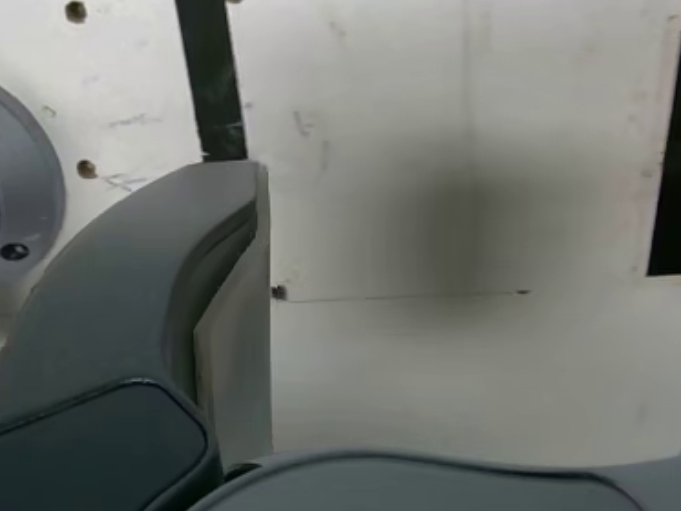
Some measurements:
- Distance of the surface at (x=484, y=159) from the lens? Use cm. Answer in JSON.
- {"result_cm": 30.5}
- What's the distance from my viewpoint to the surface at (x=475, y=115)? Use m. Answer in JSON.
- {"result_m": 0.297}
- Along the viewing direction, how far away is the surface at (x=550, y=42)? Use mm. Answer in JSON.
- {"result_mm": 285}
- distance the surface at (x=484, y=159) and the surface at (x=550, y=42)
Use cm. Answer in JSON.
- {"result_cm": 5.1}
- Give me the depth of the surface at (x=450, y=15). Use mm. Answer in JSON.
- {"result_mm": 278}
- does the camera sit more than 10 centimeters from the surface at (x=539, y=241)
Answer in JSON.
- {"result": true}
